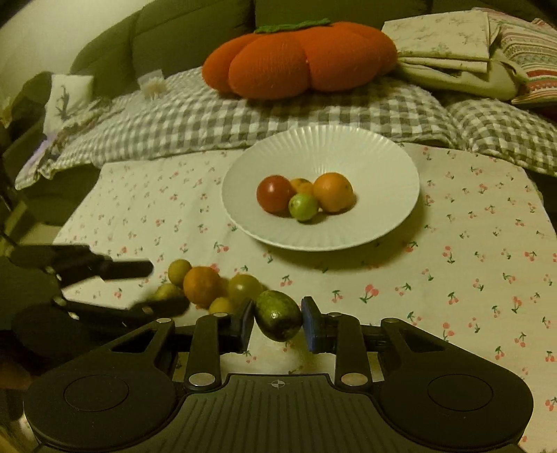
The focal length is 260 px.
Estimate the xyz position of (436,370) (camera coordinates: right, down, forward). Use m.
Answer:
(0.042, 0.035, 0.054)

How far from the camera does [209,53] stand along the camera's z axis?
2.387 feet

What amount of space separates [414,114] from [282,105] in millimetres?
210

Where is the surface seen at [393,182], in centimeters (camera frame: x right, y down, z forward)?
(12.2, -6.3, 25.4)

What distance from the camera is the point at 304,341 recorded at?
0.642 ft

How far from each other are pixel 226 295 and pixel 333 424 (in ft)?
0.67

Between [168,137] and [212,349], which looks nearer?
[212,349]

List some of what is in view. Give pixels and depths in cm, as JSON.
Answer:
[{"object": "red fruit", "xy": [274, 193], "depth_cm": 25.0}, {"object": "dark green fruit", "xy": [277, 315], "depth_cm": 12.3}, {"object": "cherry-print cloth", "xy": [469, 296], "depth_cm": 18.5}, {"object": "white plate", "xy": [400, 163], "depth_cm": 26.0}, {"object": "big orange fruit", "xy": [332, 192], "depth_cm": 25.0}]

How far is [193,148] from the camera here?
41.0 cm

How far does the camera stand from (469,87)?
0.33 m

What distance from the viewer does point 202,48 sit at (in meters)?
0.72

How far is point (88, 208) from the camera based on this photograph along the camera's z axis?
40.0 cm

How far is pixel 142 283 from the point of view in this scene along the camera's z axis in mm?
264

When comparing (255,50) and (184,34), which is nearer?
(255,50)

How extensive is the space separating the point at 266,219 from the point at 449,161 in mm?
257

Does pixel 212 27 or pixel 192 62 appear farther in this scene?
pixel 192 62

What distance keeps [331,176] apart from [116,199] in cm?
37.2

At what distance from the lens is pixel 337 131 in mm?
320
